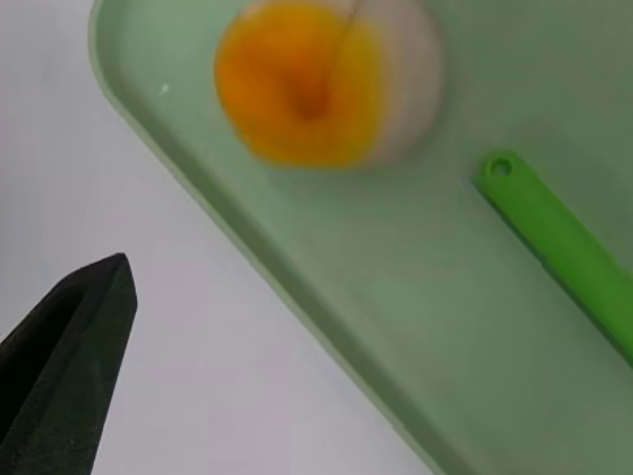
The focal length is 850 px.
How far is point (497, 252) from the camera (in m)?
0.258
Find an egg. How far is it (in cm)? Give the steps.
Location: (330, 52)
Endpoints: (214, 66), (443, 66)
Apparent size = 443 − 214 = 229 px
Real size ≈ 6.3 cm
Distance from the camera = focal length × real size / apparent size = 850 × 6.3 / 229 = 23.4 cm
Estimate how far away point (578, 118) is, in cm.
25.3
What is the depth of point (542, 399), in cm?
25.6
